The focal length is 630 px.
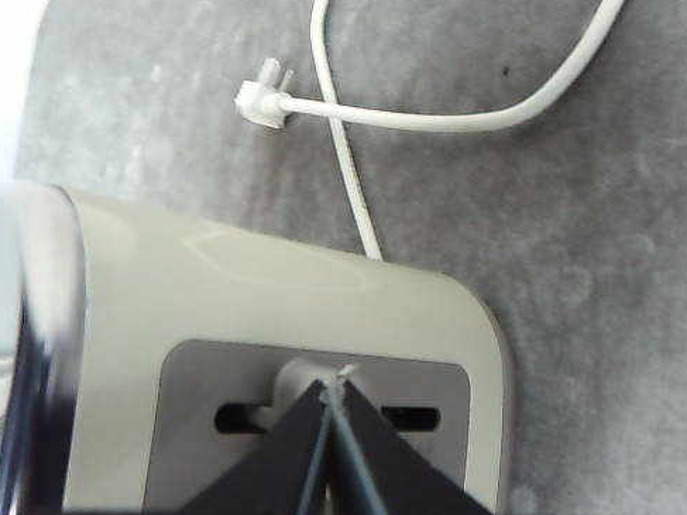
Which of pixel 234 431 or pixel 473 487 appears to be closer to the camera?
pixel 234 431

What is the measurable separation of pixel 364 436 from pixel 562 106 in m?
0.192

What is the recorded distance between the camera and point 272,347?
0.159 metres

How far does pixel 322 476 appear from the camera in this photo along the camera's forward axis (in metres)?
0.107

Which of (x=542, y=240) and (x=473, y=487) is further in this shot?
(x=542, y=240)

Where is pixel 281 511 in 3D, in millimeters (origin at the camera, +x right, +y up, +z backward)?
(-8, -32, -79)

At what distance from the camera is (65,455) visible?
0.124m

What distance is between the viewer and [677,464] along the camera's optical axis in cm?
20.0

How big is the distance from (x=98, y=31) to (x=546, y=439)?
667 millimetres

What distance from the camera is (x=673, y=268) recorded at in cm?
21.1

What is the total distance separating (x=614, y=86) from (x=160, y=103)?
0.416 metres

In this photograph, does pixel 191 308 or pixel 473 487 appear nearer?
pixel 191 308

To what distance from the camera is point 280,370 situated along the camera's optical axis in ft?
0.522

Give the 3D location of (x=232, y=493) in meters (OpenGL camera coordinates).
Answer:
(-0.015, -0.031, -0.084)

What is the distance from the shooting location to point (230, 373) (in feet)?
0.488

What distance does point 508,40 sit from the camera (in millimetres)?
277

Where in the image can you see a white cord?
[446,122]
